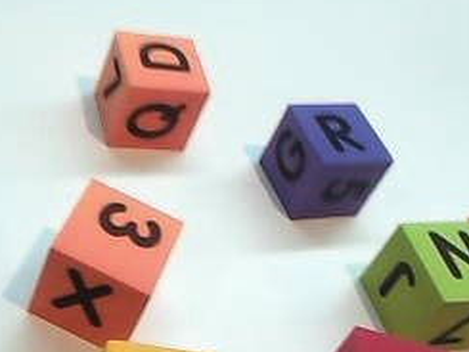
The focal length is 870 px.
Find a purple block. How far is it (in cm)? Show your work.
Pixel: (324, 161)
Endpoints: (261, 163), (391, 157)
Apparent size = √((391 - 261)² + (163 - 157)²) = 130 px
Actual size ≈ 7.9 cm
Distance from the camera = focal length · actual size / apparent size = 870 · 7.9 / 130 = 52.9 cm
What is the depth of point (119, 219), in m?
0.410
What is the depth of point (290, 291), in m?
0.477
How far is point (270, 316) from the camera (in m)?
0.460
